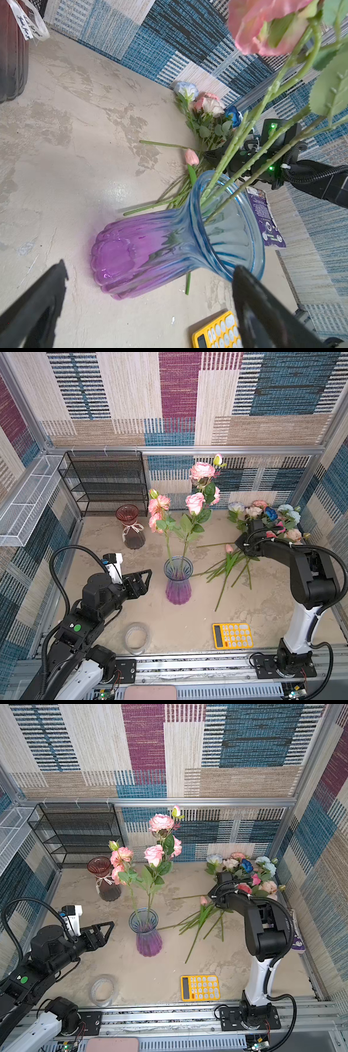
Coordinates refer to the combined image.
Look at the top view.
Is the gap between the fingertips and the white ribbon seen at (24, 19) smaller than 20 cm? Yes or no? no
